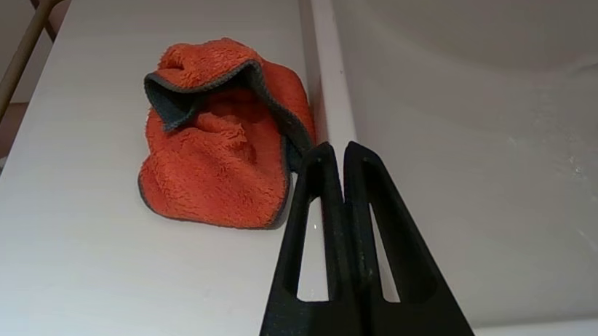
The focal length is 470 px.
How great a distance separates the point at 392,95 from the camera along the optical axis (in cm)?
40.3

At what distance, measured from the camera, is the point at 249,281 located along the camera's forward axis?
0.878ft

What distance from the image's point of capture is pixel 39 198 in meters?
0.302

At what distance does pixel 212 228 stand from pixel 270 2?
0.824 ft

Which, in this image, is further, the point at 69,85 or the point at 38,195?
the point at 69,85

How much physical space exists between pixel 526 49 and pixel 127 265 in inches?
15.48

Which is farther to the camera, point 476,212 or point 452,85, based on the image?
point 452,85

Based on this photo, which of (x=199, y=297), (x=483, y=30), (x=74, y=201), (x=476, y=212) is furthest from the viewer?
(x=483, y=30)

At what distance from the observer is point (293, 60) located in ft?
1.289

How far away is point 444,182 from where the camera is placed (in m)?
0.368

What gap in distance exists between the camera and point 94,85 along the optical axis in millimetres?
372

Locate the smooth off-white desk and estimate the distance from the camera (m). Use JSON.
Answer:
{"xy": [86, 289], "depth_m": 0.263}

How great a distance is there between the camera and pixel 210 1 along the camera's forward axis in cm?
45.1

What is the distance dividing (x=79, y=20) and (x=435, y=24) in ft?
1.053

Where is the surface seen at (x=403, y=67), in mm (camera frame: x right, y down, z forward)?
(94, -91, 430)

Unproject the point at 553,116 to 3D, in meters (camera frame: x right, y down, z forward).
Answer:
(0.230, -0.046, 0.431)

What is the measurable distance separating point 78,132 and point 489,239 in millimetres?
307

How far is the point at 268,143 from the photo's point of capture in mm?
302
